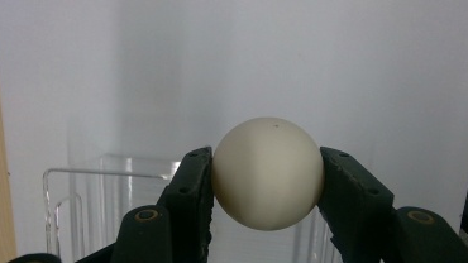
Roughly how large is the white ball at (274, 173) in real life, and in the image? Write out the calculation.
Real span ~ 3.4 cm
Edges: (211, 173), (323, 173)
Apparent span = 323 - 211 = 112 px
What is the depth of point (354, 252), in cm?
6.5
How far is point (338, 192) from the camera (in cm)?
7.5
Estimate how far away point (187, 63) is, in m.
0.279
